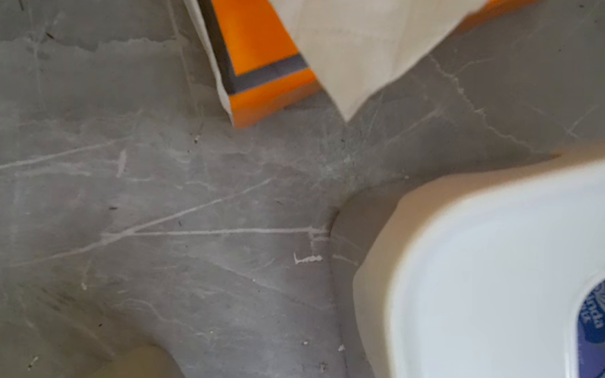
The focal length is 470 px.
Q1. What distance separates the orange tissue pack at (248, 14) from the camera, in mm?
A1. 129

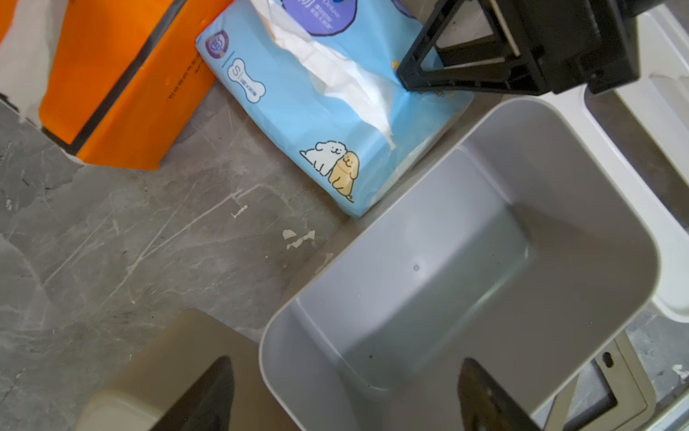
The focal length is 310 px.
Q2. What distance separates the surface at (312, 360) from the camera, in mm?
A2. 209

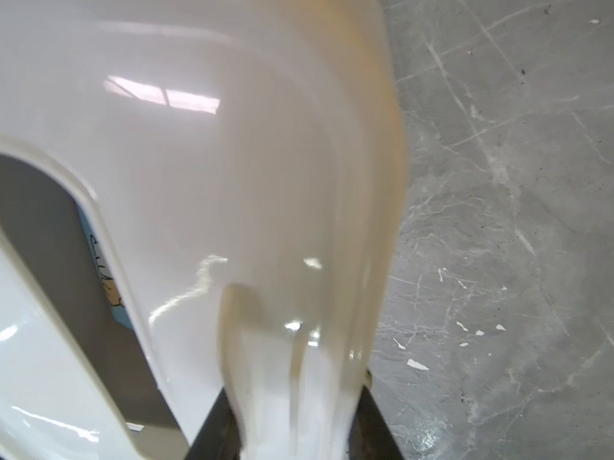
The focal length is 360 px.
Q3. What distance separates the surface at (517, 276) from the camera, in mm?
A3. 227

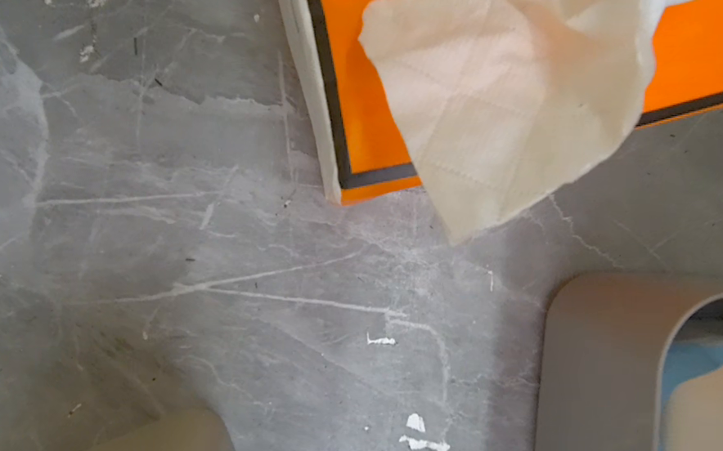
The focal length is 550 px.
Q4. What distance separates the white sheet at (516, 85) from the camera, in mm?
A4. 138

